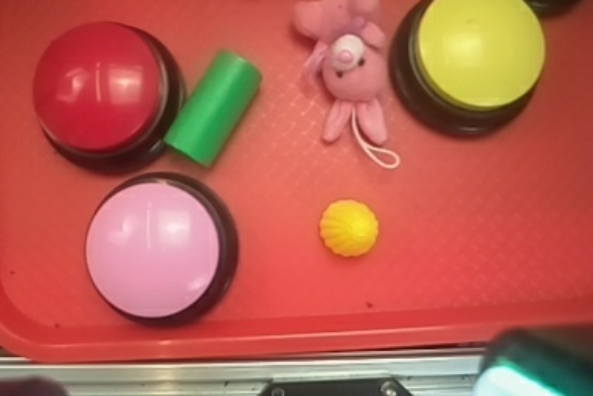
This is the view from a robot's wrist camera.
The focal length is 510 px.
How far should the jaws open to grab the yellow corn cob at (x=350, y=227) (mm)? About 32 millimetres.
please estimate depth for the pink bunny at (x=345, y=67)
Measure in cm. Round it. About 28 centimetres.
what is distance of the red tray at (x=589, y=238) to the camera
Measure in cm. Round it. About 30 centimetres.
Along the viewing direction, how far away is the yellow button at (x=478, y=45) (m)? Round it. About 0.27 metres.
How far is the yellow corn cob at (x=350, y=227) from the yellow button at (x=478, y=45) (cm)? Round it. About 12 centimetres.
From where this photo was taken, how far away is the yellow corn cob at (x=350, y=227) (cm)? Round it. About 28 centimetres.
